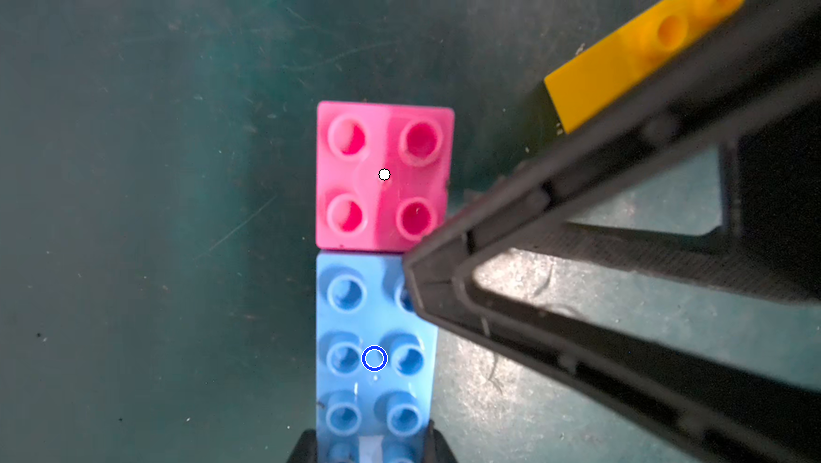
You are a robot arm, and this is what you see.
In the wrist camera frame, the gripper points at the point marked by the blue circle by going up.
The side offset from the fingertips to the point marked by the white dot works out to 4 millimeters right.
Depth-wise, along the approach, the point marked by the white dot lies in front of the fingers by 20 millimeters.
